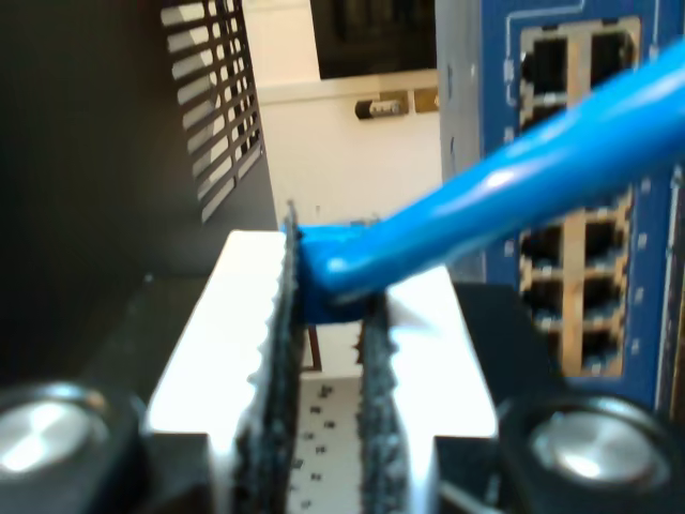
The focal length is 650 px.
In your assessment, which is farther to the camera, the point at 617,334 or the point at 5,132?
the point at 5,132

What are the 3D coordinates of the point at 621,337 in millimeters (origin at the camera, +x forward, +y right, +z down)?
(169, 70, 21)

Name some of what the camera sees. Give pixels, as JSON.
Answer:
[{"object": "bright-blue cable", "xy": [514, 193]}]

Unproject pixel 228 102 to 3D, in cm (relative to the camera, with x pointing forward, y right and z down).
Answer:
(46.9, -8.7, -10.9)

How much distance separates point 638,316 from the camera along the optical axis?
6.51 inches

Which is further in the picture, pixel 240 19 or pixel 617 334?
pixel 240 19

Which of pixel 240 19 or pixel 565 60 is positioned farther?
pixel 240 19

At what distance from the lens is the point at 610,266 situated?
0.531 ft

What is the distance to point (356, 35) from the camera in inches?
55.32

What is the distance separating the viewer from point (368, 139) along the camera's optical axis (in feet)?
4.99

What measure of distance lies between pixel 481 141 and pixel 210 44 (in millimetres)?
324

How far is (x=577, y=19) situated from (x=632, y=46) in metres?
0.01

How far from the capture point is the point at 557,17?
14.4 cm

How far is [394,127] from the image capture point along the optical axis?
1499mm

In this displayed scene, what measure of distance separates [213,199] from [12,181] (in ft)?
0.63

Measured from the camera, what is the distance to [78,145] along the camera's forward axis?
27.6cm

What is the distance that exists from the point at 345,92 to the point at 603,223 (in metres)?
1.39

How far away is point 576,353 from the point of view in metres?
0.17
